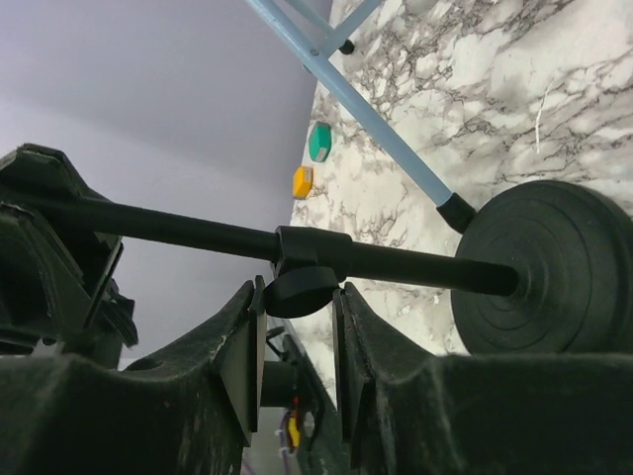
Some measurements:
In this image, is the spot at (210, 309) over 190 cm away from the camera?
No

Report the depth value at the spot at (257, 62).
Approximately 70.8 cm

Depth estimate for the spot at (182, 29), please.
Approximately 66.2 cm

